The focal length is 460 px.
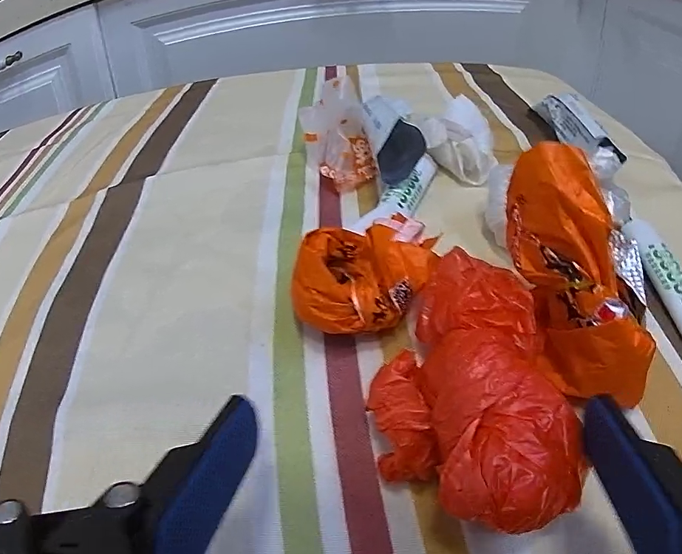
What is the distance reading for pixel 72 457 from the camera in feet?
0.466

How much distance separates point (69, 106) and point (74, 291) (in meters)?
0.562

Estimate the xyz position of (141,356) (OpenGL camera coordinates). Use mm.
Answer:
(-84, -32, -176)

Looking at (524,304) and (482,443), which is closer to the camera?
(482,443)

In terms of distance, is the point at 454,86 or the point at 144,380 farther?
the point at 454,86

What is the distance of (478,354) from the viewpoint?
0.358 feet

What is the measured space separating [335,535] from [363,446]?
3.1cm

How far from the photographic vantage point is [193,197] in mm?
260

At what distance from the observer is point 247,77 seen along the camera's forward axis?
0.436 meters

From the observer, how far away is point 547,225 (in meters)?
0.137

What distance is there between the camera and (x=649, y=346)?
0.381 ft

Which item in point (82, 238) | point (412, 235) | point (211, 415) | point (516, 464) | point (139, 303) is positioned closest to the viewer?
point (516, 464)

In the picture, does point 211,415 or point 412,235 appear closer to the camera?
point 211,415

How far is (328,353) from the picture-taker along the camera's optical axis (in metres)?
0.169

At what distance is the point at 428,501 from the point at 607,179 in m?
0.158

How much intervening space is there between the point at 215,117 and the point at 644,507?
379 millimetres

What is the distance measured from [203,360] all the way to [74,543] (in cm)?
11.4

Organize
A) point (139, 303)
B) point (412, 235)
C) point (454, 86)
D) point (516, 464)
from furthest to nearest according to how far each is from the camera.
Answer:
point (454, 86), point (139, 303), point (412, 235), point (516, 464)

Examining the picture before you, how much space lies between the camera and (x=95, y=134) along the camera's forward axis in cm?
37.7

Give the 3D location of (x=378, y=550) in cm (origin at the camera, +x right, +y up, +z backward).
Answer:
(0.8, -7.8, -11.4)

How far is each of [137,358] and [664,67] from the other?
72.0 cm

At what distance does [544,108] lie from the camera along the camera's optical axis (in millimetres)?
292

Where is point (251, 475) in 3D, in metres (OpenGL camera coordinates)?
(-0.031, -0.063, -0.135)
